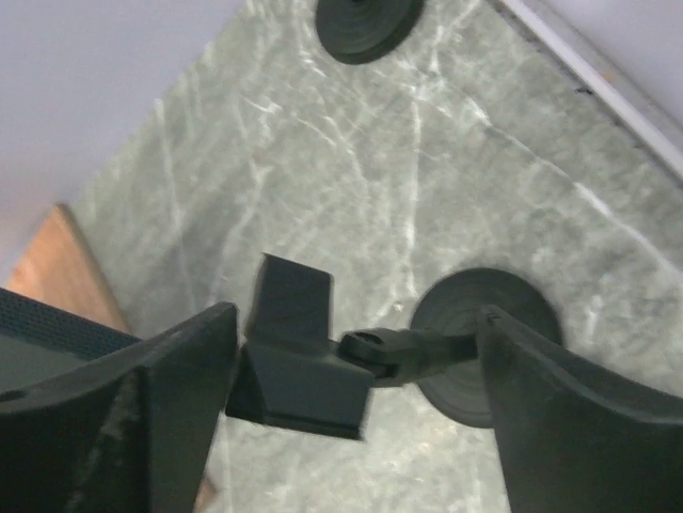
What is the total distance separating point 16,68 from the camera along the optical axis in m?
0.482

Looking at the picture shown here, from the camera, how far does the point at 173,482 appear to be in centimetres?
10.6

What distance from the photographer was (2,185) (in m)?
0.584

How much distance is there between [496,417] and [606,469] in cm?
6.0

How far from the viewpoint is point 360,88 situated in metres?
0.416

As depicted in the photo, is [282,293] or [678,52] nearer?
[282,293]

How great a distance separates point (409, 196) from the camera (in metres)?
0.373

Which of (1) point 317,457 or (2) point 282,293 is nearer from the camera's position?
(2) point 282,293

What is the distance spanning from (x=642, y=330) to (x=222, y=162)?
1.344ft

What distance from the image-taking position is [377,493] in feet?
1.150

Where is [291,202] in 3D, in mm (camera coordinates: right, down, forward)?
(-46, -50, 438)

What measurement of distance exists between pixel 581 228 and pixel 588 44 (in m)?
0.141

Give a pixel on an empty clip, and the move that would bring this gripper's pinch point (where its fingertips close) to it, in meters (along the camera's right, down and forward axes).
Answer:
(298, 354), offset (-0.017, 0.010, -0.017)

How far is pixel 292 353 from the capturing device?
0.130 meters

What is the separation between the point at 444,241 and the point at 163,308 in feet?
1.049

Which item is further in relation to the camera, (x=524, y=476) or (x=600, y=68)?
(x=600, y=68)

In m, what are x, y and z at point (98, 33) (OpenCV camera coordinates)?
(-0.247, -0.227, 0.485)

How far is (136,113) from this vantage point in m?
0.576
